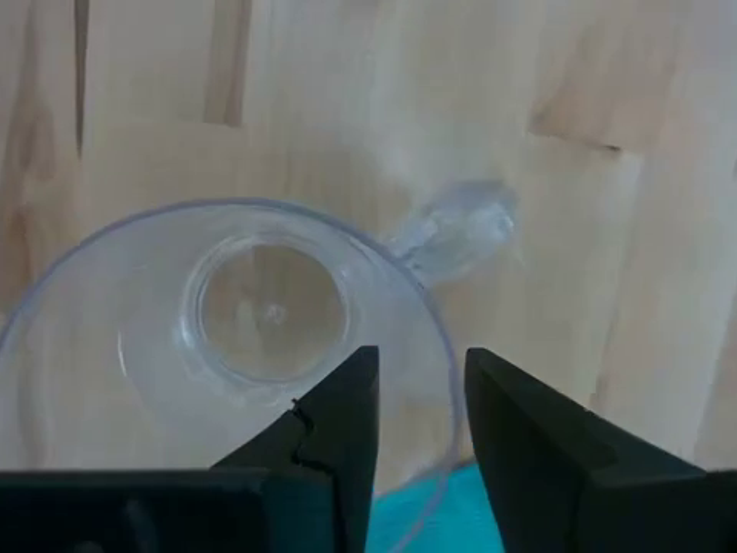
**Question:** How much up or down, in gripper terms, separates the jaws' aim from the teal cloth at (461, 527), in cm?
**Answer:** down: 8.5

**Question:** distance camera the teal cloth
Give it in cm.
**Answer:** 17.3

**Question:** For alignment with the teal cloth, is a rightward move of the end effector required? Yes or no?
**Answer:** Yes.

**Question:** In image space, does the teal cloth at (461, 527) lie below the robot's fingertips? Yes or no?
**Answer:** Yes.

